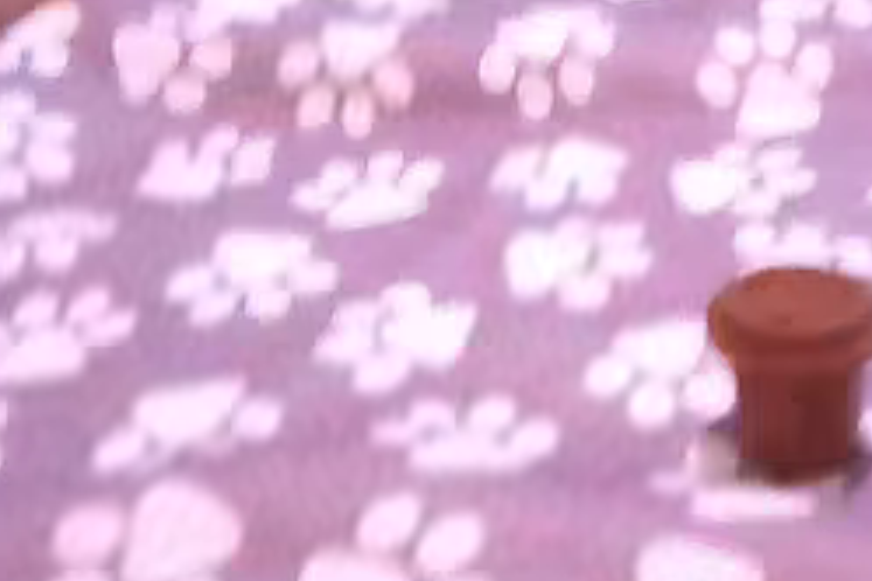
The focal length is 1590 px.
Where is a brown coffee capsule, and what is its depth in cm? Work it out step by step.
Position in the image: (800, 334)
Endpoints: (758, 470), (812, 271)
Span in pixels = √((812 − 758)² + (470 − 271)²) = 206 px
True span ≈ 3.6 cm
Depth = focal length × true span / span in pixels = 1590 × 3.6 / 206 = 27.8 cm
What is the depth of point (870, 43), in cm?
38.9
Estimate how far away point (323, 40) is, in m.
0.395
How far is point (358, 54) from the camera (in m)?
0.393
